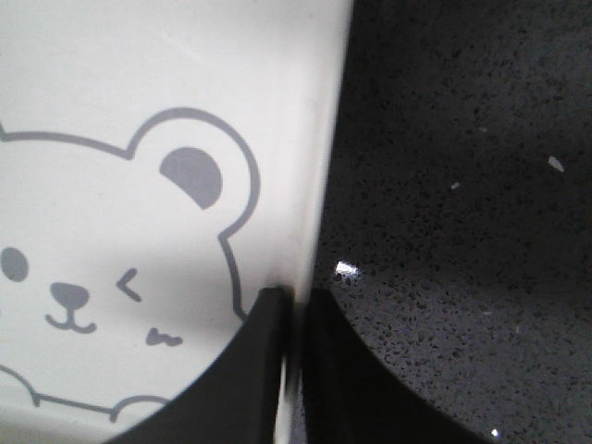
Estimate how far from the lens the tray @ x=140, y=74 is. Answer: 0.109 metres
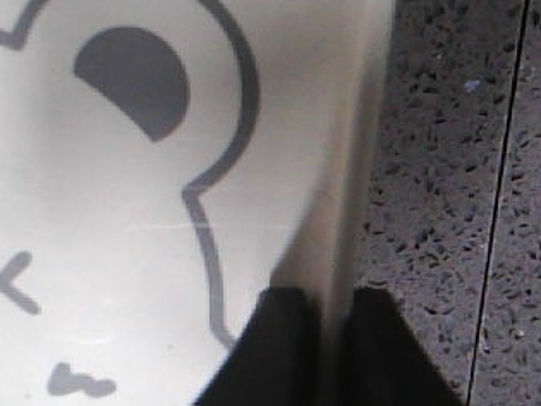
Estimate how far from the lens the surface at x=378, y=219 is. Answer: 0.209 metres
